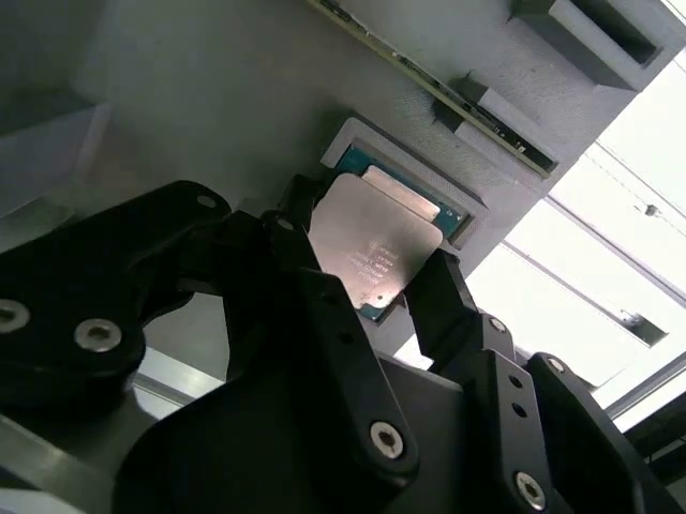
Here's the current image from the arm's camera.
[request] depth check: the cpu located at 375,252 beyond point 424,395?
[reply] yes
[request] Please report the distance between the lens and point 266,152. Roughly is fine. Say it as you would aloud.
[reply] fourteen centimetres
[request] Tell me if point 610,214 is nearer to the camera than 20 centimetres.
[reply] yes
[request] Does the camera see point 631,462 at a greater distance than point 388,267?
[reply] no
[request] At what distance from the camera does point 146,100 appear? Roughly is fine. Say it as you would aloud.
[reply] fourteen centimetres
[request] Measure how far the cpu located at 375,252 and point 424,395 are from each other. Roughly is fine. Say it as you would aloud.
[reply] seven centimetres
